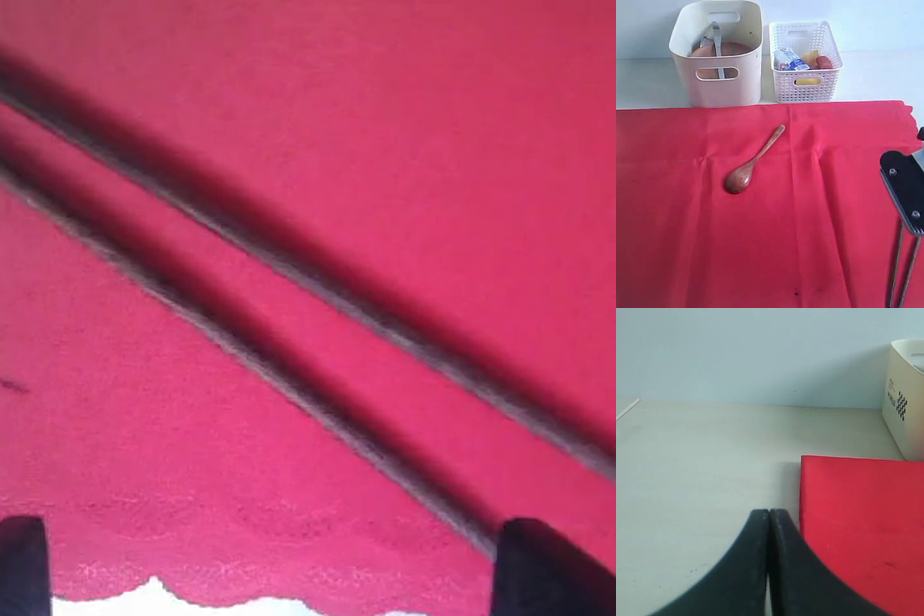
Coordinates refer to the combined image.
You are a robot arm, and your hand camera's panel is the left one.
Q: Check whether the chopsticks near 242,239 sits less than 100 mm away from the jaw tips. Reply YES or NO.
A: YES
